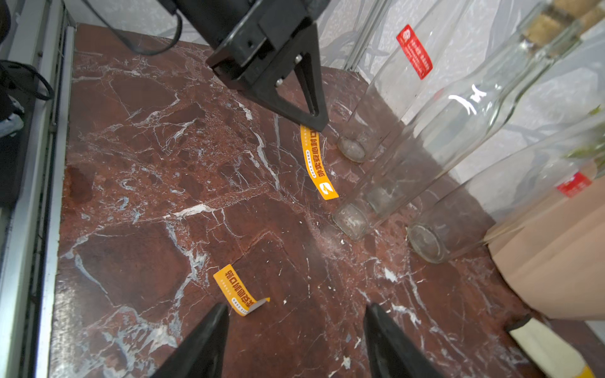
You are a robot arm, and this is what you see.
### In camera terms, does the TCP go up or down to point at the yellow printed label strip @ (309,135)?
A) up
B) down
A

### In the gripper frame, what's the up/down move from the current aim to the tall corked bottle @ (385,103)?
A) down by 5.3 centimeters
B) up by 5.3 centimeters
B

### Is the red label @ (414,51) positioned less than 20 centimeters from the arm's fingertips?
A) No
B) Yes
A

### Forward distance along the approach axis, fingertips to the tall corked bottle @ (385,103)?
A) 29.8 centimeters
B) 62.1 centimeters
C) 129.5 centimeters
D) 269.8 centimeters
A

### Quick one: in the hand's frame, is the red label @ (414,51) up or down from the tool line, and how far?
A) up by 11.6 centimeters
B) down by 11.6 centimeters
A

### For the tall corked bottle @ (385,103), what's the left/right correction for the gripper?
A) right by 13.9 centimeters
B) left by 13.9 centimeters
A

